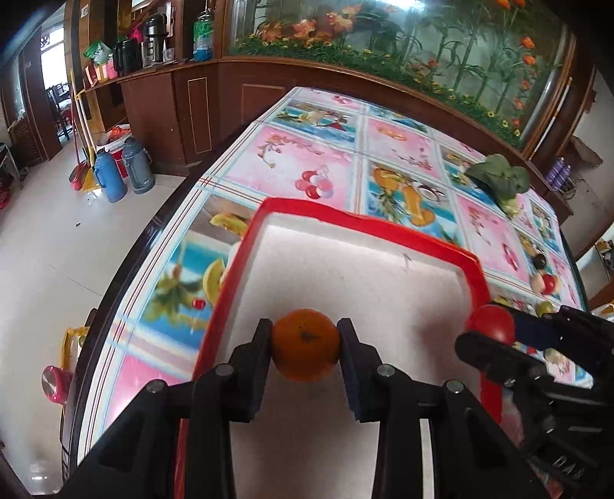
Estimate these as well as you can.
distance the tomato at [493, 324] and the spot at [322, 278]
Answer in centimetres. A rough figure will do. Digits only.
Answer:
12
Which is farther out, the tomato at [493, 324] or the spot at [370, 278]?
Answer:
spot at [370, 278]
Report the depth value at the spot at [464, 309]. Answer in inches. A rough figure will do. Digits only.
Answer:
7
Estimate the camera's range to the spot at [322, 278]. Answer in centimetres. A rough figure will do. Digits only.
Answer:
17
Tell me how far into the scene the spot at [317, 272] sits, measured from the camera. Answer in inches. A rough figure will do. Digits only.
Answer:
7
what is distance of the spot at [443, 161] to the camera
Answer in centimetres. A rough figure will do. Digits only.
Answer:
34
